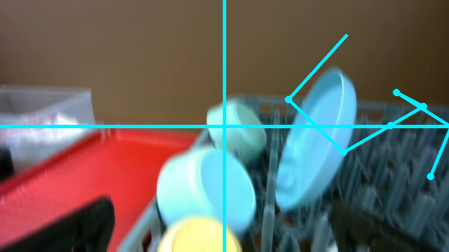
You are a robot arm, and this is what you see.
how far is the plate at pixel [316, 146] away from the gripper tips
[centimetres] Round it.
roughly 27 centimetres
